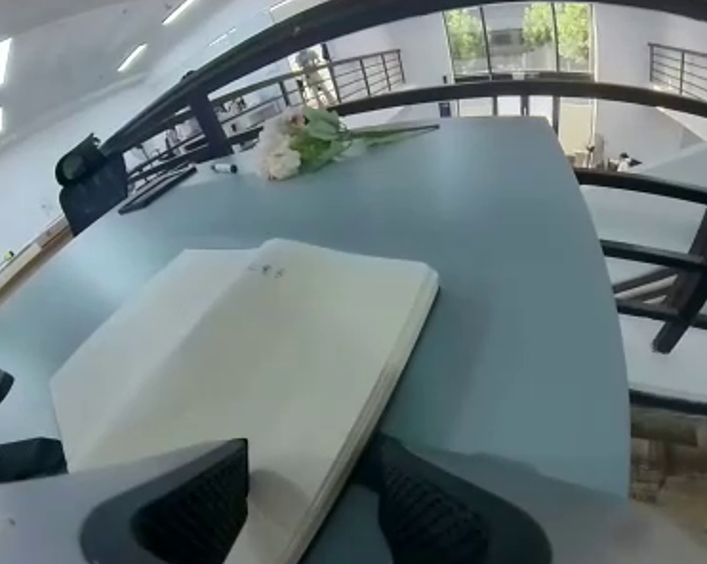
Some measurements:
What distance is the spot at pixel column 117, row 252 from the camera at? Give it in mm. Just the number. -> 392
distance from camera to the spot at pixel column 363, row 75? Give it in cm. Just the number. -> 438.7
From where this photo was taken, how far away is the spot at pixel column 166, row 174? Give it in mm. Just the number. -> 800
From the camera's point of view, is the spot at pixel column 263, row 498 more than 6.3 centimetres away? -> Yes
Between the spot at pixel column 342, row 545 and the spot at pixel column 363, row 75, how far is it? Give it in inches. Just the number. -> 221.9
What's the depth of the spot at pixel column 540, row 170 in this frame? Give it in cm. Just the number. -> 25.9
